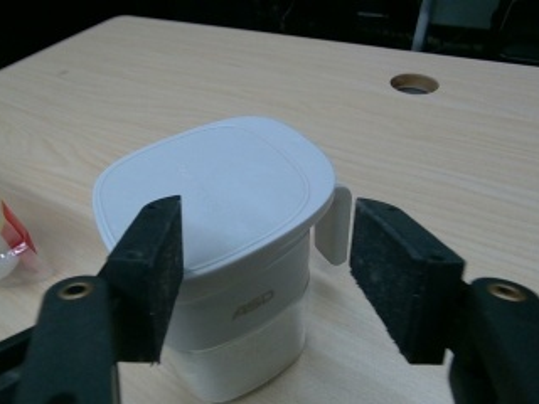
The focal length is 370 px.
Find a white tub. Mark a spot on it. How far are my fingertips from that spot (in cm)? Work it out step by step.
Where the fingertips would meet: pixel (265, 223), depth ~ 11.2 cm
White tub: pixel (234, 253), depth ~ 12.1 cm
Ahead = object depth - fingertip depth = 12.1 - 11.2 = 0.9 cm
Right of the fingertips ~ -0.9 cm
Down from the fingertips ~ 1.0 cm
Straight-line distance = sqrt(ahead**2 + right**2 + down**2) = sqrt(0.9**2 + (-0.9)**2 + 1.0**2) = 1.6 cm
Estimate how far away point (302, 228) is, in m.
0.13
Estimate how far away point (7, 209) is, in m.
0.23
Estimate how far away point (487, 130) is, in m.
0.33
